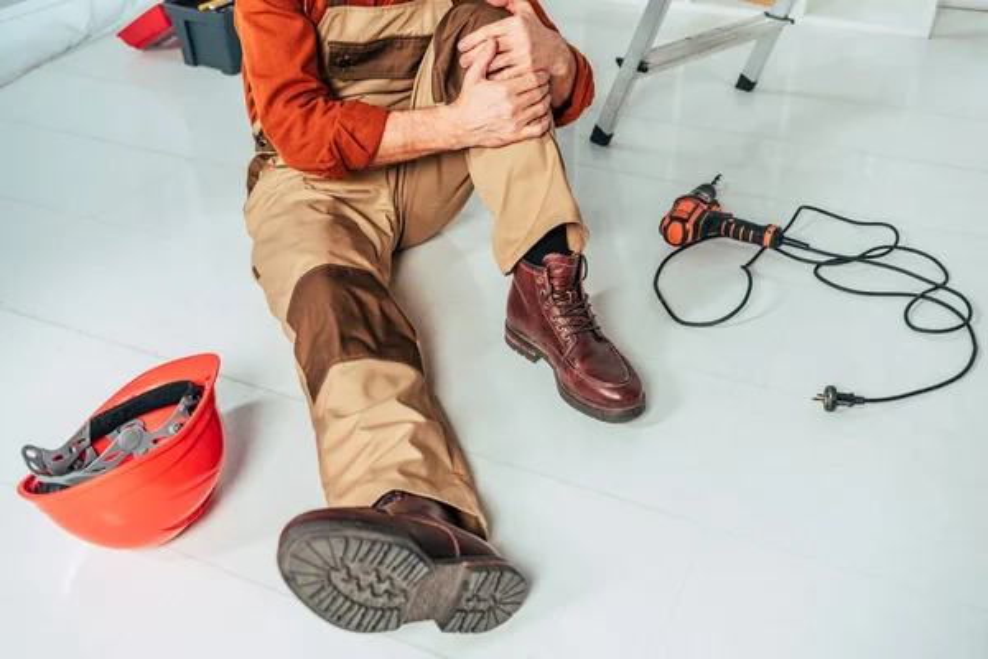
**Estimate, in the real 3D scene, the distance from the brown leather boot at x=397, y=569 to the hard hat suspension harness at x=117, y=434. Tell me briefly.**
Estimated: 0.46 m.

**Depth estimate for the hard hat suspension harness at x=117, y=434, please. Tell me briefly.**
Looks like 1.92 m.

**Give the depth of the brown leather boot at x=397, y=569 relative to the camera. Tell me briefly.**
Its depth is about 1.66 m.

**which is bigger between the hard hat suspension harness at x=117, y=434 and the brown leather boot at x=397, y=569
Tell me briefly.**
It'd be the brown leather boot.

